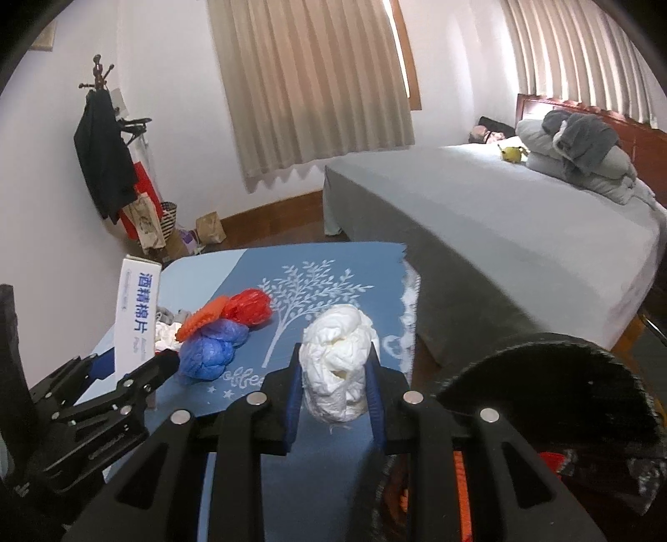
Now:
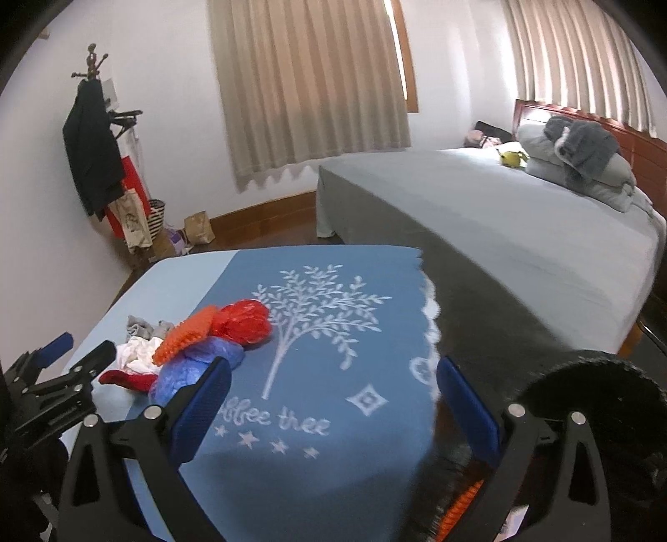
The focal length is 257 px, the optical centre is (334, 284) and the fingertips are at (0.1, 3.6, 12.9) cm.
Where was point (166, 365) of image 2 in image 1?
[186, 341]
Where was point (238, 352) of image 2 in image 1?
[244, 332]
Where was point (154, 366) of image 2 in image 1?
[175, 343]
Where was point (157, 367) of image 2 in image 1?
[179, 344]
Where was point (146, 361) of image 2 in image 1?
[168, 341]
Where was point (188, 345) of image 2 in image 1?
[204, 324]
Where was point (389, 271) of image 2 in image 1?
[375, 264]
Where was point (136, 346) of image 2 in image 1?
[160, 330]
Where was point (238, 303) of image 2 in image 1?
[245, 292]
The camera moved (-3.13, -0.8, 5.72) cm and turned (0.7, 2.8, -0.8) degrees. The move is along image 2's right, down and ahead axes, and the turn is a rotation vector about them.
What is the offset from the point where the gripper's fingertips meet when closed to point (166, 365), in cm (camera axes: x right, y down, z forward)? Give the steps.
Same point in image 1: (186, 341)
Lens distortion: too large to triangulate
Depth by eye ≈ 19.9 cm
Right of the camera ≈ -16.3 cm
Down from the camera ≈ 7.8 cm
Offset = (right, down, depth) - fingertips = (-16.3, 7.8, 19.9) - (0.1, 3.6, 12.9) = (-16.4, 4.2, 7.0) cm
Is that point where the fingertips would close? no
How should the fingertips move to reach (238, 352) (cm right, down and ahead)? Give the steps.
Same point in image 1: (244, 332)
Lens distortion: too large to triangulate
Depth by eye ≈ 24.3 cm
Right of the camera ≈ -9.8 cm
Down from the camera ≈ 7.0 cm
Offset = (right, down, depth) - fingertips = (-9.8, 7.0, 24.3) - (0.1, 3.6, 12.9) = (-9.9, 3.4, 11.4) cm
Is that point where the fingertips would close? no
